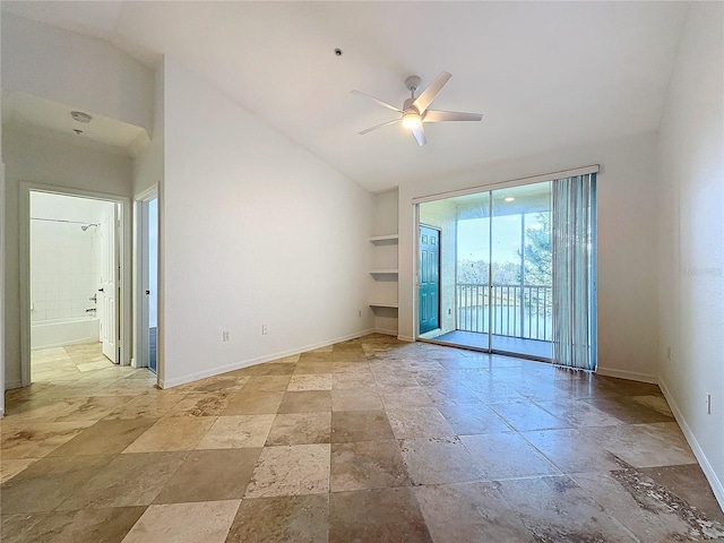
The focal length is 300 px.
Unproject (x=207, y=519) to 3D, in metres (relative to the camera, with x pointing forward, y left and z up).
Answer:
(1.40, 0.73, -1.17)

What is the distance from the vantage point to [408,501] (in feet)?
4.93

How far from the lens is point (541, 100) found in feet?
9.52

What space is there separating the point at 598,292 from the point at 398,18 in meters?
3.43

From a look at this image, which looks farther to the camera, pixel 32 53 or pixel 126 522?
pixel 32 53

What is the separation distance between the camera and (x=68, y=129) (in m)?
3.10

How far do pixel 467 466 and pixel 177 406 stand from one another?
2.38m

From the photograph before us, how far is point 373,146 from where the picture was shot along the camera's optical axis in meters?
4.14

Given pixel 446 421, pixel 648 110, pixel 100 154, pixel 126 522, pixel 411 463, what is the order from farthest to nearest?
pixel 100 154 > pixel 648 110 > pixel 446 421 > pixel 411 463 > pixel 126 522

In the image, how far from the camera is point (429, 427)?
88.0 inches

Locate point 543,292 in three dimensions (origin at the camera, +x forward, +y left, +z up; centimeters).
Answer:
(514, -315, -36)

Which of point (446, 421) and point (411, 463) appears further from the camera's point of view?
point (446, 421)

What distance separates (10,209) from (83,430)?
7.96 ft

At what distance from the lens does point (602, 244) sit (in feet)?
10.9

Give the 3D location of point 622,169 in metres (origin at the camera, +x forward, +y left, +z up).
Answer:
(3.22, -2.83, 1.11)

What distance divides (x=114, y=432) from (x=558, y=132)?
16.3 ft

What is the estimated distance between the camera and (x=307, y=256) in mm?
4430

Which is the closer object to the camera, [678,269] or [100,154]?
[678,269]

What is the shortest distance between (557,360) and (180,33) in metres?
5.29

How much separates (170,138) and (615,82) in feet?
13.7

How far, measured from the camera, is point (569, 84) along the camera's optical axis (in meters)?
2.67

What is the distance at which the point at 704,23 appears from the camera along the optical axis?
179 cm

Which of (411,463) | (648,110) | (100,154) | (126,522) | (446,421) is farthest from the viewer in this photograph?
(100,154)
